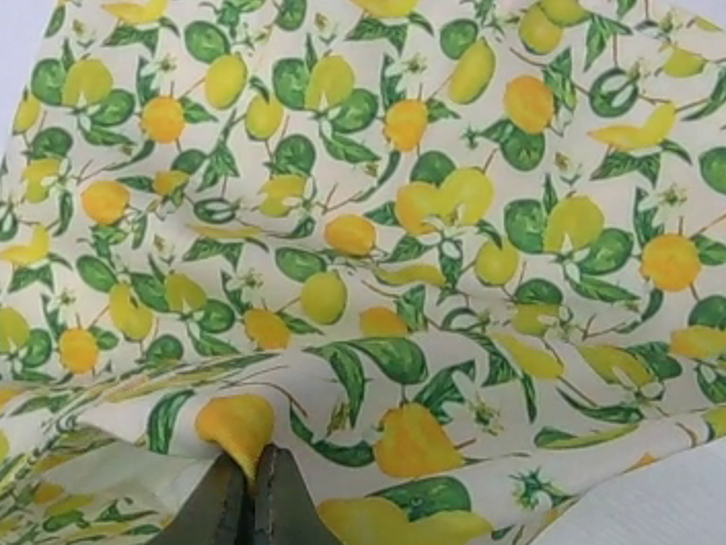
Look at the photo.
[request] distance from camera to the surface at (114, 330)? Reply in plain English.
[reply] The surface at (114, 330) appears at a camera distance of 37.1 cm.
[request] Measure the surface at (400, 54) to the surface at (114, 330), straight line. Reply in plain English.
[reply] The actual distance between the surface at (400, 54) and the surface at (114, 330) is close to 17.7 cm.
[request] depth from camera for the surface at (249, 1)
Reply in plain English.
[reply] From the viewpoint of this photo, the surface at (249, 1) is 37.7 cm away.
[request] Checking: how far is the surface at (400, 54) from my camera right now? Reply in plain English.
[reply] From the lens, the surface at (400, 54) is about 36.2 cm away.
